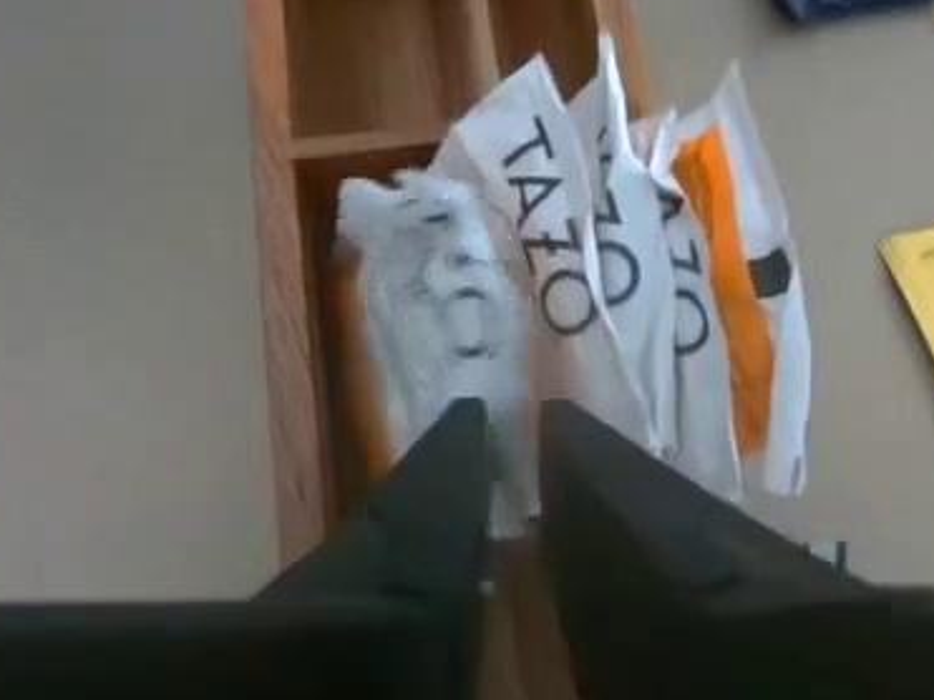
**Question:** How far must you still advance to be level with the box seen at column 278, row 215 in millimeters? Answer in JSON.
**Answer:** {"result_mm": 52}

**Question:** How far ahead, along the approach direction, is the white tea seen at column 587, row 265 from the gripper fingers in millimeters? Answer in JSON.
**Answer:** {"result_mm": 17}

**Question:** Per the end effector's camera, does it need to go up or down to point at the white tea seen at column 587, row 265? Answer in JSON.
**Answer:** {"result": "up"}

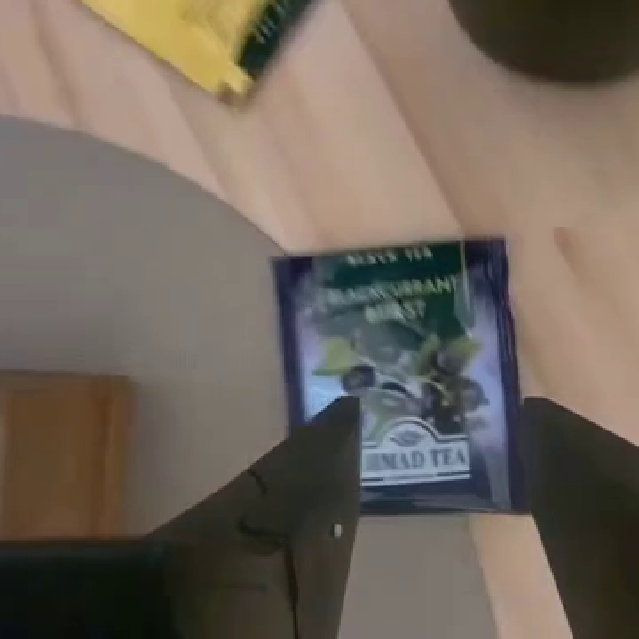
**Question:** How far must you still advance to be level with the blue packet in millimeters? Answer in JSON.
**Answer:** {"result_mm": 49}

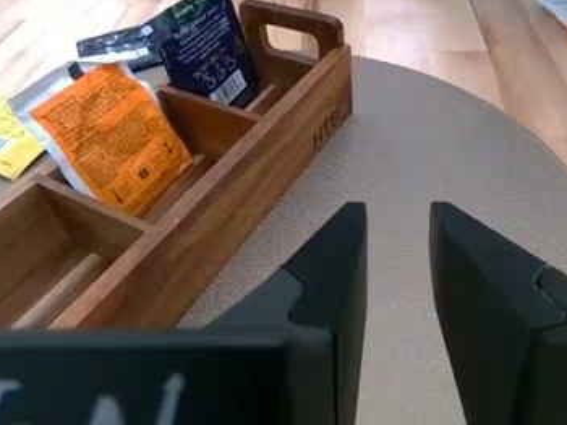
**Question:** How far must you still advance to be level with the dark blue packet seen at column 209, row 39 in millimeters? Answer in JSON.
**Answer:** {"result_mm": 200}

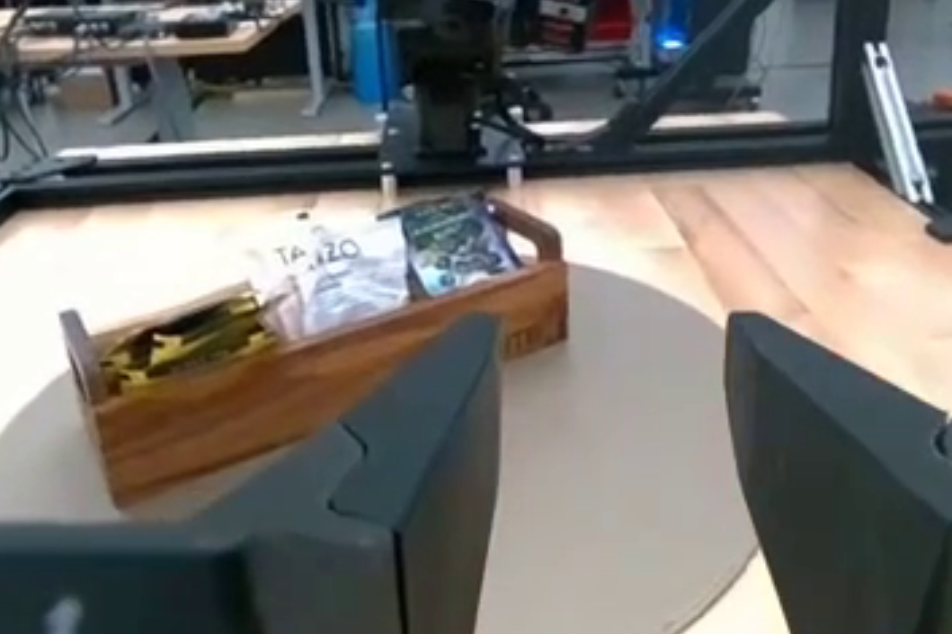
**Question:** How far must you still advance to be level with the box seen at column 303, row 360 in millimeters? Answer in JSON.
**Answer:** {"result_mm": 253}

